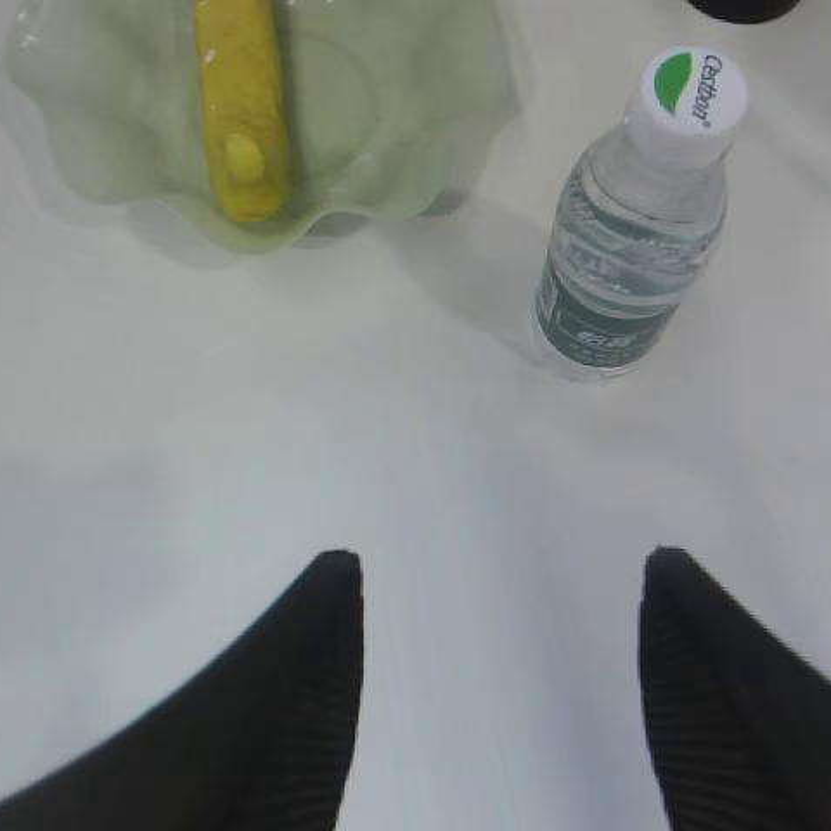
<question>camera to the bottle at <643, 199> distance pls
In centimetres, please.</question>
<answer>26.9 cm</answer>
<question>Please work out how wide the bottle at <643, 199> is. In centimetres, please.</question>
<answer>5.4 cm</answer>
